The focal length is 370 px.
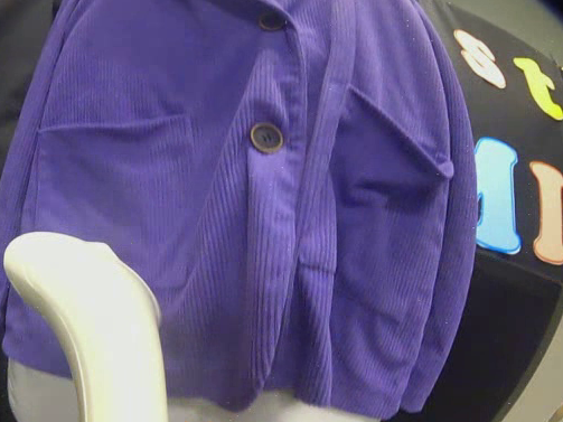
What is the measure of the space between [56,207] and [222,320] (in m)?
0.16

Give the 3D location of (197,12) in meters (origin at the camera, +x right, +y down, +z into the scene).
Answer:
(-0.045, -0.193, 0.265)

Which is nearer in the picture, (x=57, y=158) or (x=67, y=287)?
(x=67, y=287)

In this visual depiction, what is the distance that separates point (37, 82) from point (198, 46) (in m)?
0.15

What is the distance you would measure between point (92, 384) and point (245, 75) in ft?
0.82

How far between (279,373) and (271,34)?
0.28 metres

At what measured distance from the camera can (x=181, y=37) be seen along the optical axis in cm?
26.8

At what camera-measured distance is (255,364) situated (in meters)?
0.19

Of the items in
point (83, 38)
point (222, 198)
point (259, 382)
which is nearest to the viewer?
point (259, 382)

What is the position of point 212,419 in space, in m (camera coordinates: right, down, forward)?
(-0.039, 0.172, 0.225)

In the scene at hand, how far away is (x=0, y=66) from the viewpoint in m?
0.65

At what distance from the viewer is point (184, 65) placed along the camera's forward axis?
0.27 meters

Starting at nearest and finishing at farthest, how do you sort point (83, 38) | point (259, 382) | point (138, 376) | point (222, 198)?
point (138, 376) < point (259, 382) < point (222, 198) < point (83, 38)

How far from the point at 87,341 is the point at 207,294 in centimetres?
12.3

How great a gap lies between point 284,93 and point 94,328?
0.706ft

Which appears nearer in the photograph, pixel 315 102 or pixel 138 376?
pixel 138 376

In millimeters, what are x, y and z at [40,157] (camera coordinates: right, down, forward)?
(-189, -60, 253)

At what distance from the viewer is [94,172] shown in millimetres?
247

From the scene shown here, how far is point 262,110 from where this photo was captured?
0.25 m

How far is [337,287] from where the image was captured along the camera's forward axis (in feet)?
0.81

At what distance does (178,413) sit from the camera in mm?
224

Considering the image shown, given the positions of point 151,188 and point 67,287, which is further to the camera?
point 151,188

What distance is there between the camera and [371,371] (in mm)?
243
